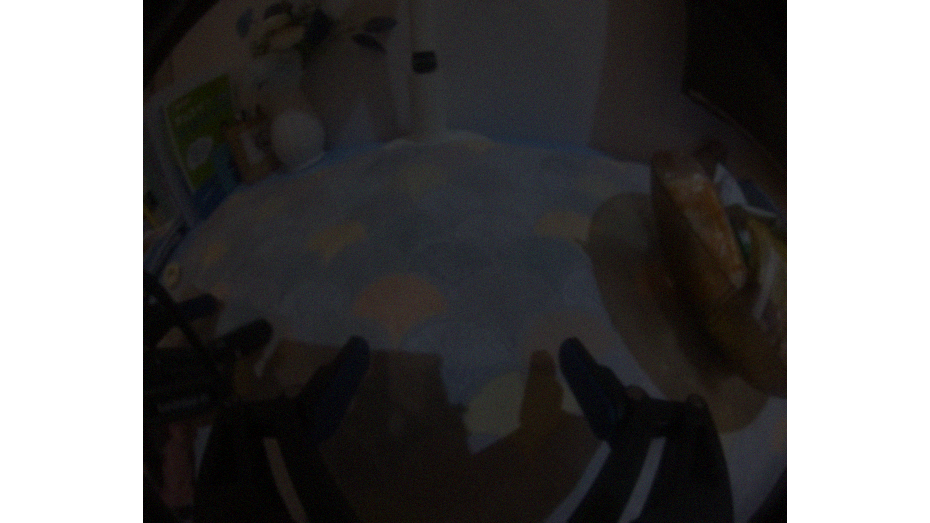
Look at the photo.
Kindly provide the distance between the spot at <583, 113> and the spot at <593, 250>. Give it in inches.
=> Just about 11.2 inches.
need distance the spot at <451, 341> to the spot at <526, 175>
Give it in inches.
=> They're about 7.4 inches apart.
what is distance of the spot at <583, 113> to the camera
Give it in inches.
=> The spot at <583, 113> sits about 12.6 inches away.
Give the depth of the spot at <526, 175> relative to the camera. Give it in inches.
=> About 9.6 inches from the camera.
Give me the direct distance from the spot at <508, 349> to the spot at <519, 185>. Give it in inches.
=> Roughly 6.5 inches.
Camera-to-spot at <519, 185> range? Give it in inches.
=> About 9.3 inches from the camera.
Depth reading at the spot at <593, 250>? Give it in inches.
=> Its depth is about 7.0 inches.
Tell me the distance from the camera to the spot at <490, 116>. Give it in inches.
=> Maybe 13.6 inches.
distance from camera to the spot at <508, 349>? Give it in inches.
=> Roughly 5.0 inches from the viewpoint.
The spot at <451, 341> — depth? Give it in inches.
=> Close to 5.1 inches.
